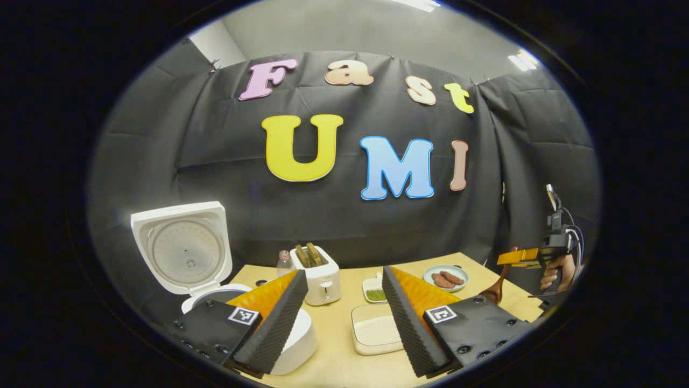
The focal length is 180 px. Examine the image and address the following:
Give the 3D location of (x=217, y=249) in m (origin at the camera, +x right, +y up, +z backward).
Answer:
(-0.325, -0.148, -0.333)

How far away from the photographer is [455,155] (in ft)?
2.449

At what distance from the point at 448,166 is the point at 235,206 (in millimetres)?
1056

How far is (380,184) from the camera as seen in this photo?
760 millimetres

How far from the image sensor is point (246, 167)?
0.652 metres

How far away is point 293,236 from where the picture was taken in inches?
29.08

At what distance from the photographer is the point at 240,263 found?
0.717 metres

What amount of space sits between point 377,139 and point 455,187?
0.498m

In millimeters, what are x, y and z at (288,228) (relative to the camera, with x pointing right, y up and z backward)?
(-253, -152, -729)

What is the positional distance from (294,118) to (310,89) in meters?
0.203

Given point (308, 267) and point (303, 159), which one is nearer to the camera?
point (308, 267)

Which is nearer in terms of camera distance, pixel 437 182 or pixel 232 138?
pixel 232 138

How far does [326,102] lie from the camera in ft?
2.225

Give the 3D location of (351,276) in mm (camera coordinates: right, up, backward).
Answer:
(33, -407, -711)

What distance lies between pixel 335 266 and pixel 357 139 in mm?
594

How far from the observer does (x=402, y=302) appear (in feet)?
0.277

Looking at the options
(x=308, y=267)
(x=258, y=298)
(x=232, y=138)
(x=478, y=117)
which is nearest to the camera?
(x=258, y=298)

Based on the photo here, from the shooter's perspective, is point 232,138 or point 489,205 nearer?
point 232,138

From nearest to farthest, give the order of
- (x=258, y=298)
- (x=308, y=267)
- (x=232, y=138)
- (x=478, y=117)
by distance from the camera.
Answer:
(x=258, y=298)
(x=308, y=267)
(x=232, y=138)
(x=478, y=117)

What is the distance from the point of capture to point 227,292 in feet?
1.027

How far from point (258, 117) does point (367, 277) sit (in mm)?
970

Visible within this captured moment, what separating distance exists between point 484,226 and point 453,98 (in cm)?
91.7

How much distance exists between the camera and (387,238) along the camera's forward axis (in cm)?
79.9
